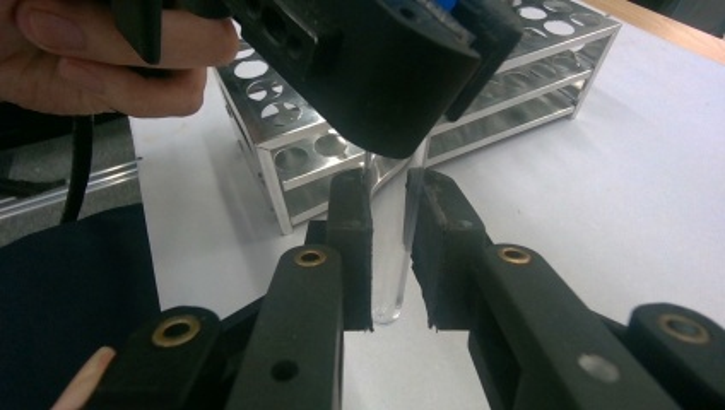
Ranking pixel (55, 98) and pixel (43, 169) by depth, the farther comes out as pixel (43, 169).
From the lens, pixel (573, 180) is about 24.8cm away.
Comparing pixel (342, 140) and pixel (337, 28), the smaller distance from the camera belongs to pixel (337, 28).
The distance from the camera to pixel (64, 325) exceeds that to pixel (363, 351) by 3.7cm.
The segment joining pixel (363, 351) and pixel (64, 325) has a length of 17.9cm.
